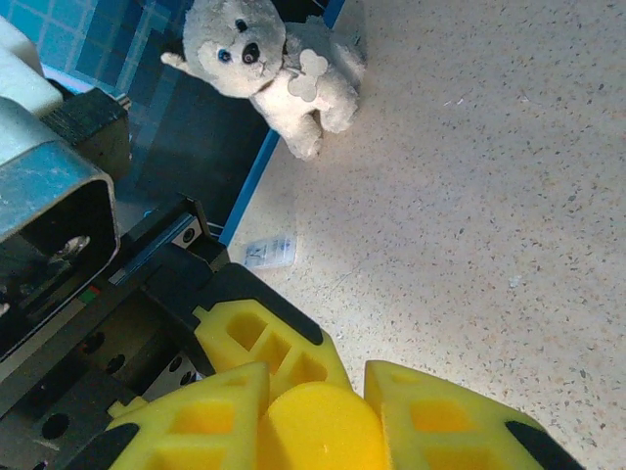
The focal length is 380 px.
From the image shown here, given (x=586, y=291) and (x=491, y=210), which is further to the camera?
(x=491, y=210)

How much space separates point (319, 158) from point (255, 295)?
16.91 inches

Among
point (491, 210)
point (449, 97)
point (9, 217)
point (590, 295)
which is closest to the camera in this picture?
point (9, 217)

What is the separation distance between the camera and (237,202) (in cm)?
72.2

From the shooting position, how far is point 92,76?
0.540 m

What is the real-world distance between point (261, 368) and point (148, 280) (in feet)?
0.170

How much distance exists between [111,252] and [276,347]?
0.177ft

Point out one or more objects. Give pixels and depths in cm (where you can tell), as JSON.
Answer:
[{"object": "small clear packet", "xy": [270, 252]}, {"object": "bear", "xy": [270, 59], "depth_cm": 39.9}]

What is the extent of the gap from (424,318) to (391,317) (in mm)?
36

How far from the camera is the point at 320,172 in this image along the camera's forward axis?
0.518 metres

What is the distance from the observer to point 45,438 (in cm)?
9.4

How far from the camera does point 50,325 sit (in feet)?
0.349

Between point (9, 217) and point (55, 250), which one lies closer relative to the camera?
point (9, 217)

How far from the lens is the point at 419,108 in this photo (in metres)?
0.408

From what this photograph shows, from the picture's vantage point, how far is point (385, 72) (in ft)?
1.529

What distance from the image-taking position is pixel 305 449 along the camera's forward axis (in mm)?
69

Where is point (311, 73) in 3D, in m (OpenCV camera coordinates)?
(-0.003, -0.188, 0.435)

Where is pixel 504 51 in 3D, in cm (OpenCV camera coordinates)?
(17.2, -17.0, 34.3)
